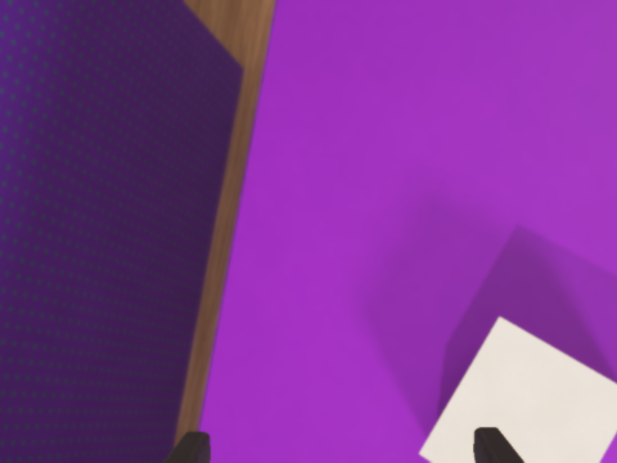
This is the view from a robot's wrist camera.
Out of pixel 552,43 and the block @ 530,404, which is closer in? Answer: The block @ 530,404.
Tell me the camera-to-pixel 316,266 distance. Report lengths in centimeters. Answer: Approx. 36.6 cm.
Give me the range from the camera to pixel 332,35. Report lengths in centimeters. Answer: Approx. 39.3 cm.
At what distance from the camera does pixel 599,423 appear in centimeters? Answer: Approx. 28.1 cm.
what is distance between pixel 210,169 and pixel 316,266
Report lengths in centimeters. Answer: Approx. 79.7 cm.
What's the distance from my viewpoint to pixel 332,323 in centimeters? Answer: Approx. 35.7 cm.
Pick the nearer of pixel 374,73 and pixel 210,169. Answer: Pixel 374,73.
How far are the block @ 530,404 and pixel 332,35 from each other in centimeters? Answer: Approx. 20.9 cm.
